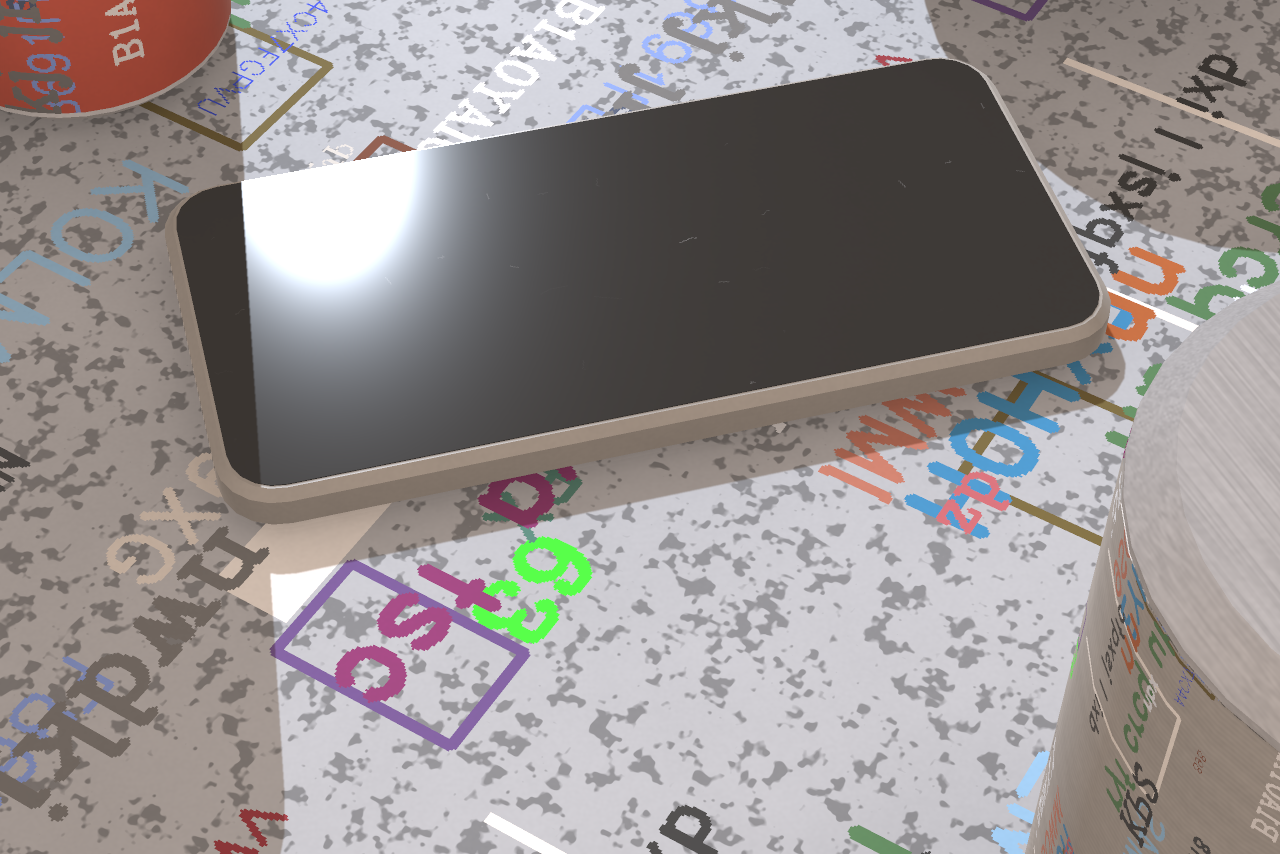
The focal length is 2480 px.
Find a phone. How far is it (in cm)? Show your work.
Pixel: (620, 286)
Edge pixels: (193, 366), (1052, 190)
Size in the image = sqrt((1052 - 193)^2 + (366 - 190)^2) = 877 px
Actual size: about 14.1 cm
Distance = focal length * actual size / size in the image = 2480 * 14.1 / 877 = 39.9 cm
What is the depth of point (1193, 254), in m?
0.407
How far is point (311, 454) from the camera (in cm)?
36.6
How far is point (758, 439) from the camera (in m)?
0.380
